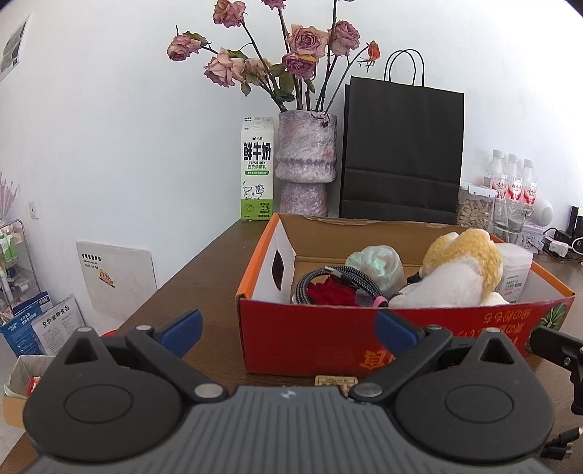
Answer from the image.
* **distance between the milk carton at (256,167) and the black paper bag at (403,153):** 0.31m
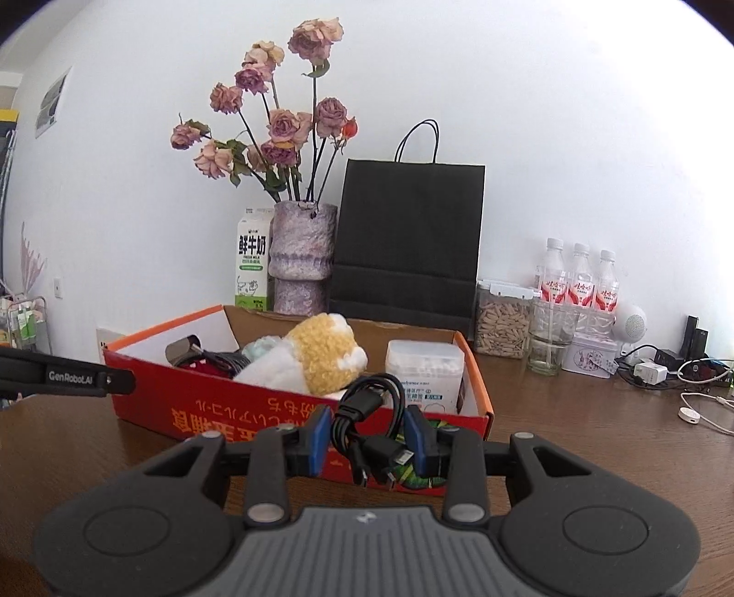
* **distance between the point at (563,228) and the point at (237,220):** 0.73m
